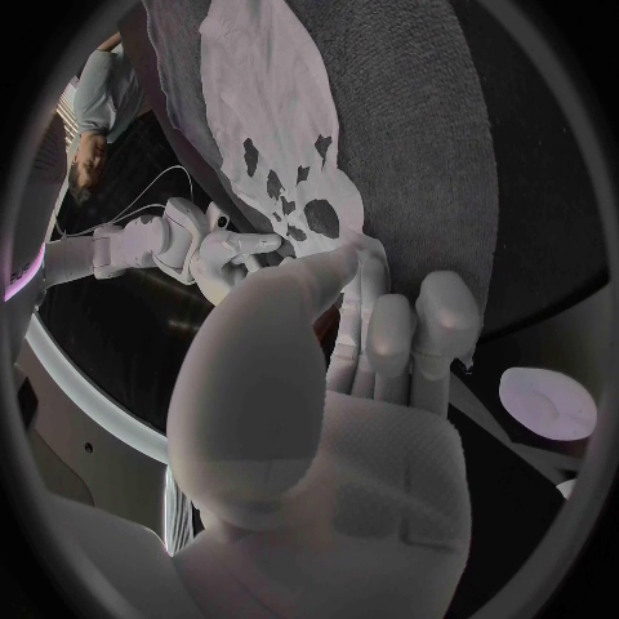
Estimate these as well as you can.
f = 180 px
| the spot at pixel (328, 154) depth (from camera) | 81mm |
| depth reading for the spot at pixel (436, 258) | 79mm |
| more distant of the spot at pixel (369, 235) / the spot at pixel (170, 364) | the spot at pixel (170, 364) |
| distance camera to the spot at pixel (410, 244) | 87mm |
